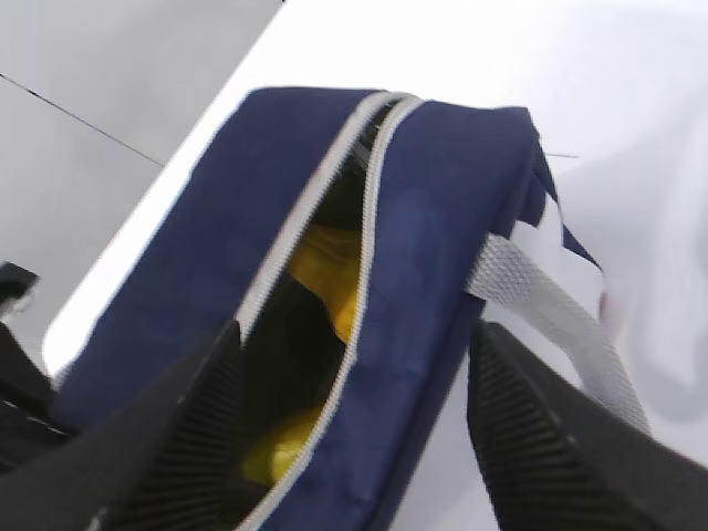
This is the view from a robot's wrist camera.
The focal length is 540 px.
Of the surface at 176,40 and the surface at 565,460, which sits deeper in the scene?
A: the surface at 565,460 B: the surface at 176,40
B
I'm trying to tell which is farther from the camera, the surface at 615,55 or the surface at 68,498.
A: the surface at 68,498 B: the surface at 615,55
B
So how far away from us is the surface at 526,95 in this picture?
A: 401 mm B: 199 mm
A
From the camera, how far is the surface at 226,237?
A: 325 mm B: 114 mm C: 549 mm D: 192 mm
D
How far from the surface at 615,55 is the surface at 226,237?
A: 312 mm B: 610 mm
A
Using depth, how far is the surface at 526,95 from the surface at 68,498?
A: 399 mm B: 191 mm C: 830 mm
A
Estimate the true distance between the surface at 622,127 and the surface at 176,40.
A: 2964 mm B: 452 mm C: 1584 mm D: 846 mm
D
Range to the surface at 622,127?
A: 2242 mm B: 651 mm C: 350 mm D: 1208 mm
C
